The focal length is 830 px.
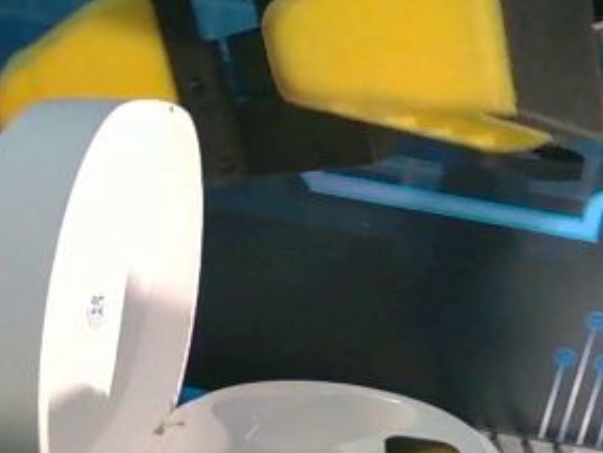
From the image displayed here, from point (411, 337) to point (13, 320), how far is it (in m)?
0.696

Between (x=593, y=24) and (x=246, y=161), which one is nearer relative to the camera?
(x=593, y=24)

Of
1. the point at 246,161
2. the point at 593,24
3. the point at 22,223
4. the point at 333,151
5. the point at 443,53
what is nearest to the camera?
the point at 22,223

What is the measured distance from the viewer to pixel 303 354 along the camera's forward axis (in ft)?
2.468

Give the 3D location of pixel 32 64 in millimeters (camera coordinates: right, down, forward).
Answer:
(-66, -39, 204)

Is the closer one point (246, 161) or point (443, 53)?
point (443, 53)

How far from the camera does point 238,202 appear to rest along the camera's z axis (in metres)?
0.717

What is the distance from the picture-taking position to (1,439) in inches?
2.42

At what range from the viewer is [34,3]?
0.684 metres

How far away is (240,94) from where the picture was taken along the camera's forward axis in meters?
0.253

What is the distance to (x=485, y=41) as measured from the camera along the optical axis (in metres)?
0.131

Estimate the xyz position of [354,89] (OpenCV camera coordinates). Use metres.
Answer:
(0.008, -0.021, 0.132)

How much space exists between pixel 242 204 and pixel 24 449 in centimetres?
65.8

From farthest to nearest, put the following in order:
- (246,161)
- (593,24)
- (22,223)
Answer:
(246,161)
(593,24)
(22,223)

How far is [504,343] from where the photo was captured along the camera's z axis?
73.5 cm

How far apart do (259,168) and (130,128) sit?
176mm

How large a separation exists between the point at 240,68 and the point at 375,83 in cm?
12.5

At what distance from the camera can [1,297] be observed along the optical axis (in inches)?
2.39

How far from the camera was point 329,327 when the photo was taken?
743 mm

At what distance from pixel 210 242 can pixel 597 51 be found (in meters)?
0.592

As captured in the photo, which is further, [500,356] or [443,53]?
[500,356]

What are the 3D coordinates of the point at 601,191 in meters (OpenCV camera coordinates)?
(0.253, -0.029, 0.693)
